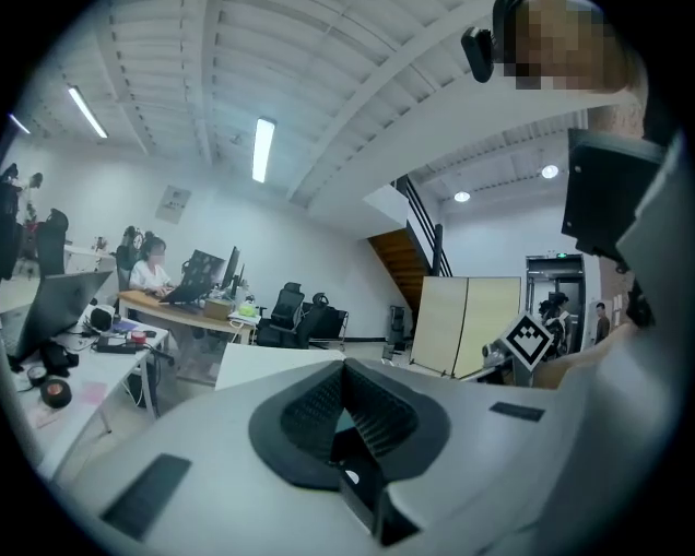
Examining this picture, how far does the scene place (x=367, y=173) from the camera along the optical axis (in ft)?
6.84

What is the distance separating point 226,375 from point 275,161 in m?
3.35

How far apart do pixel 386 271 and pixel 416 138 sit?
14.624 feet

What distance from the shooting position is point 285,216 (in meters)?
3.63

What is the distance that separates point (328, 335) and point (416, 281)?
3.31 metres

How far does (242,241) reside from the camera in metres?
3.05

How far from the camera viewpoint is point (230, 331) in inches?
41.06

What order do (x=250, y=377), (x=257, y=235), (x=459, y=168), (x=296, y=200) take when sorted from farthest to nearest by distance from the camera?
(x=459, y=168) → (x=296, y=200) → (x=257, y=235) → (x=250, y=377)

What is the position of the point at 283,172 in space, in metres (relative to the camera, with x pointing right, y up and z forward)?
(-1.268, 2.103, 2.822)

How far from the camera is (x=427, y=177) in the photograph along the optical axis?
5.50 m

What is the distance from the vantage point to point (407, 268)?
5012 mm

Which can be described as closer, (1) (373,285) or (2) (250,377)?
(2) (250,377)

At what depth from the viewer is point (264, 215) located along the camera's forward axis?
3329mm

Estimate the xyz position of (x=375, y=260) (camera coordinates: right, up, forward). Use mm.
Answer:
(907, 571, 5297)

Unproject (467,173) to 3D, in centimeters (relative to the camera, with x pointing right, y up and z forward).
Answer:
(484.0, 425.9, 513.3)

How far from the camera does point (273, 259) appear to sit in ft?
11.40

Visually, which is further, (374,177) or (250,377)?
(374,177)

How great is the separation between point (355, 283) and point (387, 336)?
2.38m

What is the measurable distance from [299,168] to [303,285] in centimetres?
253.1

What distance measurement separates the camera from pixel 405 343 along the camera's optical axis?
5280 mm

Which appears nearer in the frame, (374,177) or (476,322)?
(374,177)

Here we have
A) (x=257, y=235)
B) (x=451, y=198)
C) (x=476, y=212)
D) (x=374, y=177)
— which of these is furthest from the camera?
(x=451, y=198)

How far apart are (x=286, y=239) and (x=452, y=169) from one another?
20.410 ft
